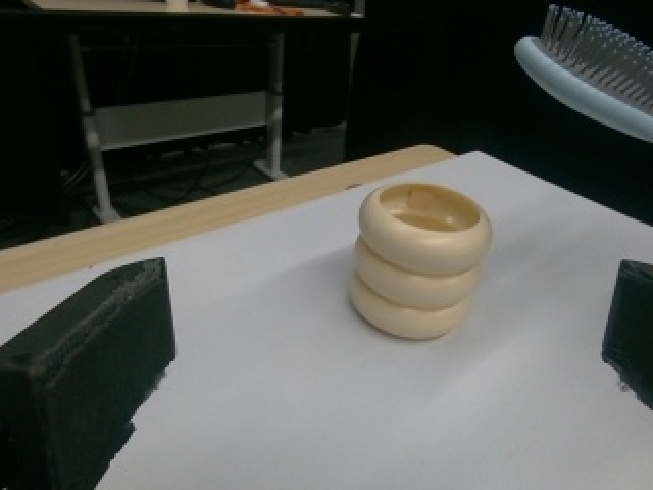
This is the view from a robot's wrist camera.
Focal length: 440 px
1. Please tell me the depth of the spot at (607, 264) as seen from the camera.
18.7 inches
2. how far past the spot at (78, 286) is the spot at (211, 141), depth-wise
72.2 inches
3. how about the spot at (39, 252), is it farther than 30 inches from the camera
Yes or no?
no
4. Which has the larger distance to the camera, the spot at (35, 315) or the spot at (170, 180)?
the spot at (170, 180)
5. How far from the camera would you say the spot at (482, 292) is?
16.3 inches
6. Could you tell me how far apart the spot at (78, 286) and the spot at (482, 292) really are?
13.9 inches
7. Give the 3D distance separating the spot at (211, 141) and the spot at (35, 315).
77.8 inches
